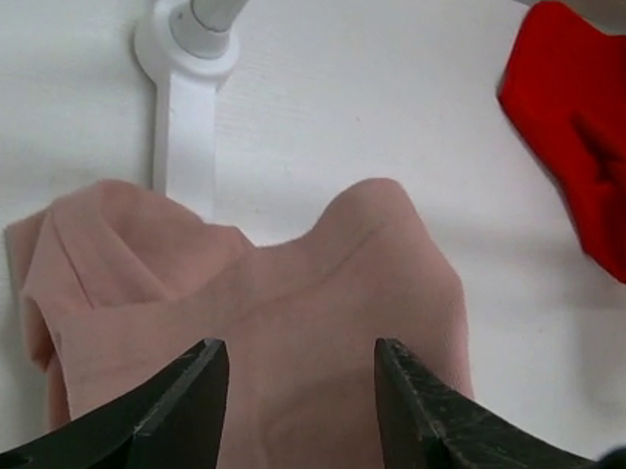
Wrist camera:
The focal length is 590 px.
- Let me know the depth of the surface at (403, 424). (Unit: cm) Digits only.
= 9.7
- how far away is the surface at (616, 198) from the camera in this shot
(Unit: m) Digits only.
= 0.533
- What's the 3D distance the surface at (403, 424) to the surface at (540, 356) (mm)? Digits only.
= 402
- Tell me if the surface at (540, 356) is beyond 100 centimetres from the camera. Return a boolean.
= false
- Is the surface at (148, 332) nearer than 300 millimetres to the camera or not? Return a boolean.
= true
